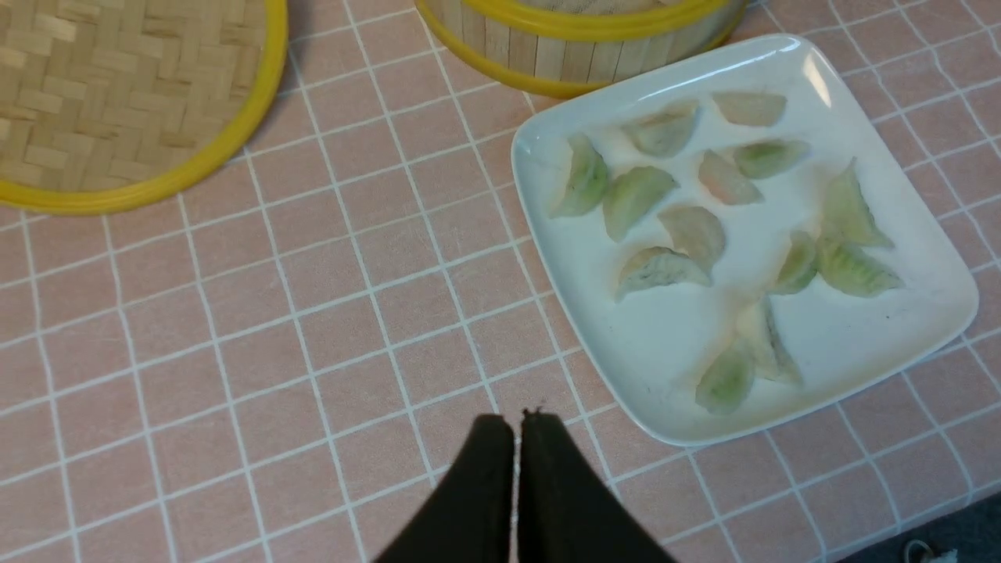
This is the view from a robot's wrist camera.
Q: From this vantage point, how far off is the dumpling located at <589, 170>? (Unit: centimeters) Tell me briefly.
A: The dumpling located at <589, 170> has a depth from the camera of 43 cm.
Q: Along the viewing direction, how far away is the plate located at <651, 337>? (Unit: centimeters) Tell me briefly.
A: From where the picture was taken, the plate located at <651, 337> is about 42 cm away.
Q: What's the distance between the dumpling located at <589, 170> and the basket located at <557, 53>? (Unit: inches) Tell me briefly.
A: distance from the dumpling located at <589, 170> to the basket located at <557, 53> is roughly 3 in
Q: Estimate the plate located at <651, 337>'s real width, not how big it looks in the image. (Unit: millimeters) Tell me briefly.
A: The estimated width of the plate located at <651, 337> is 235 mm.
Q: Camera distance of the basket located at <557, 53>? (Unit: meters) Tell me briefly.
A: Relative to the camera, the basket located at <557, 53> sits at a depth of 0.45 m.
